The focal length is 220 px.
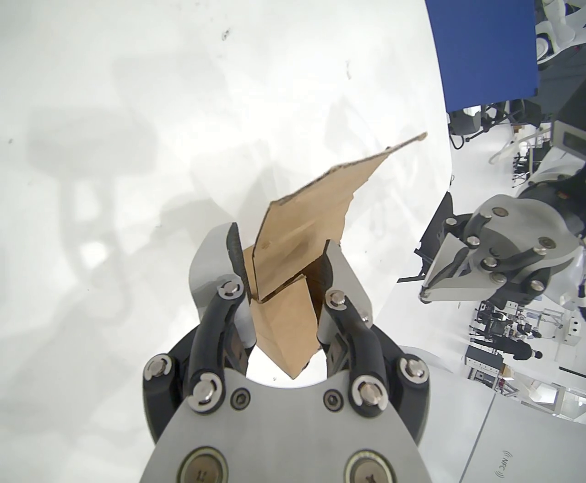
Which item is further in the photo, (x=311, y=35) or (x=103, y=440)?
(x=311, y=35)

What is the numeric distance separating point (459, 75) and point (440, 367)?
1.322 meters

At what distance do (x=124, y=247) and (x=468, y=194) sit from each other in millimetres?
4005

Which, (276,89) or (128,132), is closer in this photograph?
(128,132)

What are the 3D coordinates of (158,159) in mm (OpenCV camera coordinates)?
(-91, -63, 153)

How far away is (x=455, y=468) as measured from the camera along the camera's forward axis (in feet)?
0.969

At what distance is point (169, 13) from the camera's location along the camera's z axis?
13.8cm

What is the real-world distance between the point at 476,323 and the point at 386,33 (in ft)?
22.137

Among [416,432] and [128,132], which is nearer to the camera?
[416,432]

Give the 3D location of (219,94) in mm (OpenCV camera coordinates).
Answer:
(-53, -123, 170)

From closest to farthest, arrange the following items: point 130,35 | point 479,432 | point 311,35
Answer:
1. point 130,35
2. point 311,35
3. point 479,432

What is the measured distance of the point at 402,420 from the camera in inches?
2.40

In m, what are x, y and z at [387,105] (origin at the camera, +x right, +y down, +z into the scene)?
(0.153, -0.212, 0.317)

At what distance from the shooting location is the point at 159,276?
0.167 meters

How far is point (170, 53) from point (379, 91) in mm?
279

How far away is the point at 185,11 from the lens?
0.144 metres

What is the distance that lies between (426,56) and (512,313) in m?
7.532

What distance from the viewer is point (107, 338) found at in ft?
0.496

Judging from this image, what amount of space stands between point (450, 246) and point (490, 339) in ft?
22.180

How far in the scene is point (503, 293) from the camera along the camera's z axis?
0.484ft

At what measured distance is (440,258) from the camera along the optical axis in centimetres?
15.3

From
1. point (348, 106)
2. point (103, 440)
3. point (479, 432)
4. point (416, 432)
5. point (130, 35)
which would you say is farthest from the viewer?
point (479, 432)

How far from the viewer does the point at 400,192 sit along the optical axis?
1.260 feet
